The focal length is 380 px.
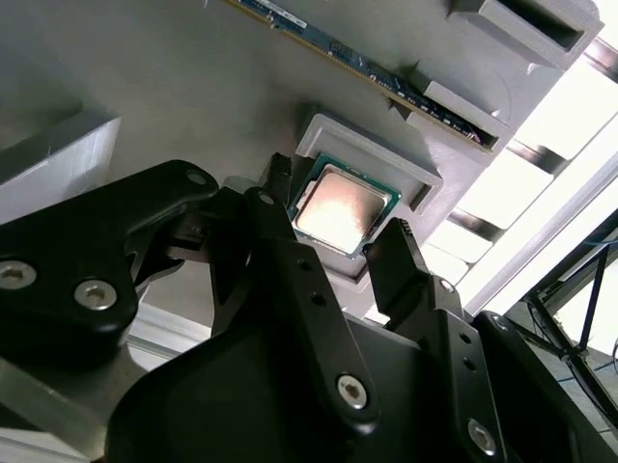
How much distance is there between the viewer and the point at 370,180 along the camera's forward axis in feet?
0.493

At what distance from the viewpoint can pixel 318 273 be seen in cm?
9.0

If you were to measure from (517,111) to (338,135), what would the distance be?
2.77 inches

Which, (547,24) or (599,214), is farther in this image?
(599,214)

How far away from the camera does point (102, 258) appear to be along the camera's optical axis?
0.073 m

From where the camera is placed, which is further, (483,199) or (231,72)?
(483,199)

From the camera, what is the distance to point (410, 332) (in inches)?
4.25

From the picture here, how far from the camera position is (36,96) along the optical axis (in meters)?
0.149

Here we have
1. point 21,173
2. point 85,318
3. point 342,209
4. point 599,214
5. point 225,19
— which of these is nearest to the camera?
point 85,318

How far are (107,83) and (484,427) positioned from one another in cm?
16.2

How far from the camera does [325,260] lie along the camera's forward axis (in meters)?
0.174

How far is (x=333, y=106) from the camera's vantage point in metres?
0.147

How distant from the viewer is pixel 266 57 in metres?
0.138

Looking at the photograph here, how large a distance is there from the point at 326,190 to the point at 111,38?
9.6cm

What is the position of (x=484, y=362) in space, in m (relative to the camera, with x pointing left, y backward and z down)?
(-0.041, -0.089, 0.031)

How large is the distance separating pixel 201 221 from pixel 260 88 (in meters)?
0.062

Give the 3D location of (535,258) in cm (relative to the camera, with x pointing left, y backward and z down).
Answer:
(-11.4, -19.0, 1.4)

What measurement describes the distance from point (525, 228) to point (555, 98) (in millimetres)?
61

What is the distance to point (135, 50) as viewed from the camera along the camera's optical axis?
5.45 inches

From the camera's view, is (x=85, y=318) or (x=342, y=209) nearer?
(x=85, y=318)

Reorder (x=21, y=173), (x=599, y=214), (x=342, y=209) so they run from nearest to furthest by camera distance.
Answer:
1. (x=21, y=173)
2. (x=342, y=209)
3. (x=599, y=214)

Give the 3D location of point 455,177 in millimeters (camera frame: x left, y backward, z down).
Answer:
(-62, -161, -22)

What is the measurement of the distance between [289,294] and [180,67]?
0.106 m
